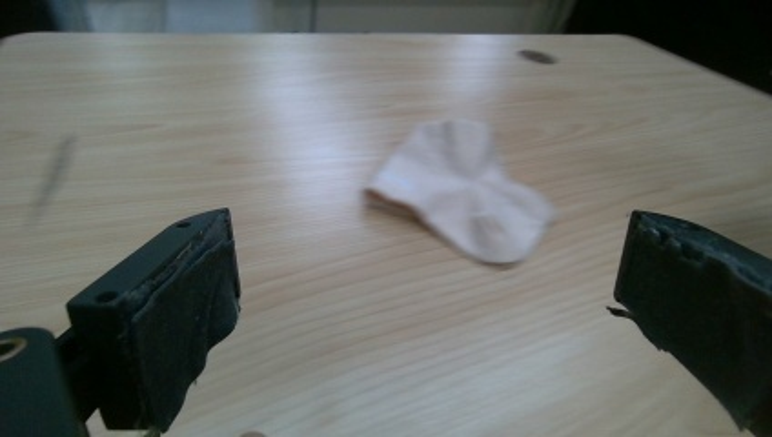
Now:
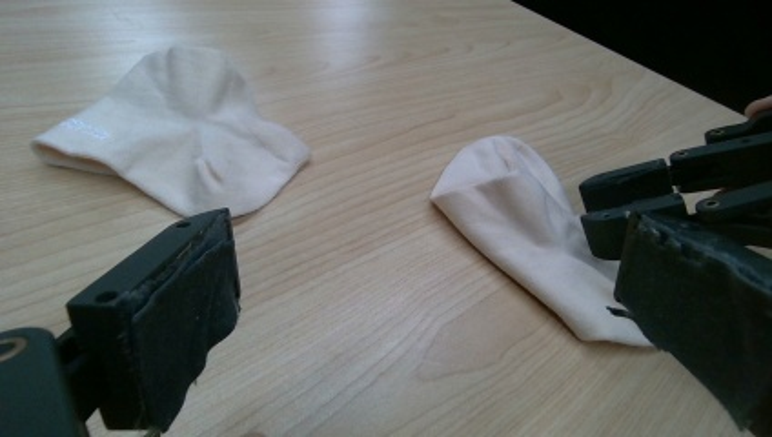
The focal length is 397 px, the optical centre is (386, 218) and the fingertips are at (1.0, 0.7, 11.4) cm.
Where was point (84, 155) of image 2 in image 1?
[398, 201]
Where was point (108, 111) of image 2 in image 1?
[405, 168]
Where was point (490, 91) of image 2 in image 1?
[699, 165]
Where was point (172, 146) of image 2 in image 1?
[453, 200]
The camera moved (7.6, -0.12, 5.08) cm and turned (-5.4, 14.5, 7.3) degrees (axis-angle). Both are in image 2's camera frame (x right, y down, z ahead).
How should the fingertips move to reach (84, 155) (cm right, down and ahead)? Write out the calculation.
In image 1: (398, 201)
Lens distortion: small
Without the rotation = (398, 201) rotated by (5.4, -14.5, -7.3) degrees = (291, 167)
Parallax in x = 291 - 84 = 207 px
Pixels from centre = 291 - 386 = -95 px
Depth = (focal length * move right - pixels from centre * move ahead) / parallax = (397 * 7.6 - (-95) * 5.08) / 207 = (3017.2 - (-482.6)) / 207 = 3499.8 / 207 = 16.9 cm
Right of the camera = (x - centre x) * depth / focal length = (84 - 386) * 16.9 / 397 = -12.9 cm
Down from the camera = (y - centre y) * depth / focal length = (155 - 218) * 16.9 / 397 = -2.7 cm
From the fingertips = (right, down, depth) - fingertips = (-12.9, -2.7, 16.9) - (1.0, 0.7, 11.4) = (-13.9, -3.4, 5.5) cm
Would closing now pinch that exact spot? no
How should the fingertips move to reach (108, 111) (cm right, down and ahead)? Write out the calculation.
In image 1: (405, 168)
Lens distortion: small
Without the rotation = (405, 168) rotated by (5.4, -14.5, -7.3) degrees = (294, 132)
Parallax in x = 294 - 108 = 186 px
Pixels from centre = 294 - 386 = -92 px
Depth = (focal length * move right - pixels from centre * move ahead) / parallax = (397 * 7.6 - (-92) * 5.08) / 186 = (3017.2 - (-467.36)) / 186 = 3484.56 / 186 = 18.7 cm
Right of the camera = (x - centre x) * depth / focal length = (108 - 386) * 18.7 / 397 = -13.1 cm
Down from the camera = (y - centre y) * depth / focal length = (111 - 218) * 18.7 / 397 = -5.0 cm
From the fingertips = (right, down, depth) - fingertips = (-13.1, -5.0, 18.7) - (1.0, 0.7, 11.4) = (-14.1, -5.7, 7.3) cm
Would closing now pinch that exact spot? no
